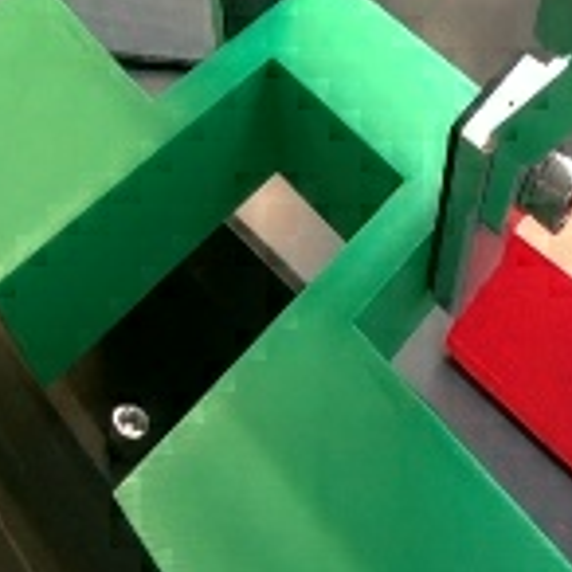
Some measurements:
Pixel (33, 338) and pixel (248, 519) differ in depth, and the closer of them is pixel (248, 519).
Pixel (468, 550) sits 9.4 centimetres from the camera.
Seen from the camera, pixel (64, 287) lies at a depth of 13.7 centimetres.
The picture puts pixel (60, 240) at a depth of 13.1 centimetres.
From pixel (468, 550) to pixel (64, 287) it is 9.3 centimetres.
In camera coordinates, pixel (84, 229) has a depth of 13.4 centimetres.
